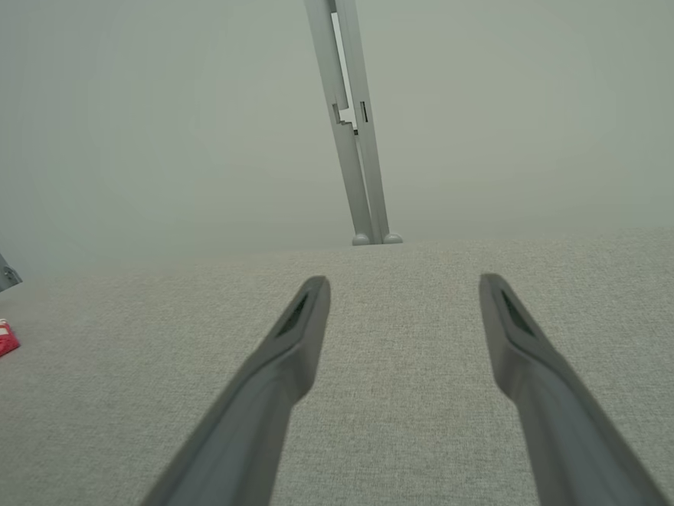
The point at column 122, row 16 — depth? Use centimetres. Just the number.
71.8
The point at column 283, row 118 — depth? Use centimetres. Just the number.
73.4
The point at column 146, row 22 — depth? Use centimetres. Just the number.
71.2
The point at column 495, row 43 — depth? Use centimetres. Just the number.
56.7
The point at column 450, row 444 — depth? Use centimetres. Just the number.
21.7
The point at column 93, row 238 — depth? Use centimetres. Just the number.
100.5
